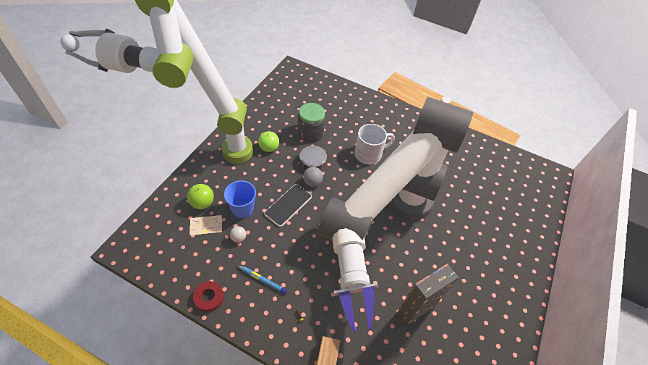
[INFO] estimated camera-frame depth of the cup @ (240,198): 46.1 inches
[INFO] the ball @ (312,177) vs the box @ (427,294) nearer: the box
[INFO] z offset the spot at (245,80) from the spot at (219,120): 64.2 inches
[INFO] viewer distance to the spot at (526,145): 101.0 inches
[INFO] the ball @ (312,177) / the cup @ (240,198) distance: 8.5 inches
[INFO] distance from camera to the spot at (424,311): 39.3 inches
